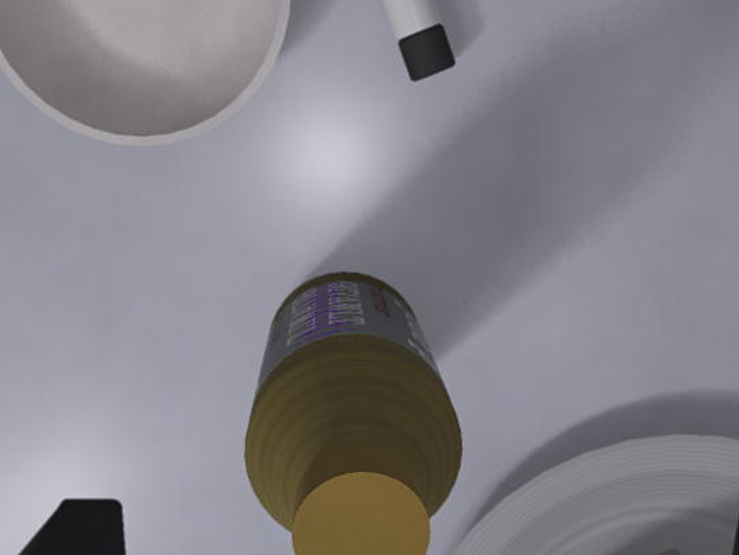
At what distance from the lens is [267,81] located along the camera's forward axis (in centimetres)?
26.0

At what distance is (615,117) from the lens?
270mm

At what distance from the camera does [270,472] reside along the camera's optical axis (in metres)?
0.186

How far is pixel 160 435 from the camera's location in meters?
0.288

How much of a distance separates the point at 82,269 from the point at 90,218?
19 millimetres

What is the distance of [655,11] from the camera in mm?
262

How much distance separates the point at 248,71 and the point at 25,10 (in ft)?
0.243

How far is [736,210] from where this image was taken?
0.281 meters

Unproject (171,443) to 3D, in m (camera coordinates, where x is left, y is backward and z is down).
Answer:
(0.077, -0.289, 0.065)

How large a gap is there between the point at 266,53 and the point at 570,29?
107 millimetres

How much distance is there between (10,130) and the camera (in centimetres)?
25.8

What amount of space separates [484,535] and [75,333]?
6.84 inches

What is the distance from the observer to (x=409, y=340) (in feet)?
0.710

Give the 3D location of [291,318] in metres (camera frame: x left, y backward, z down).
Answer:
(0.025, -0.241, 0.013)
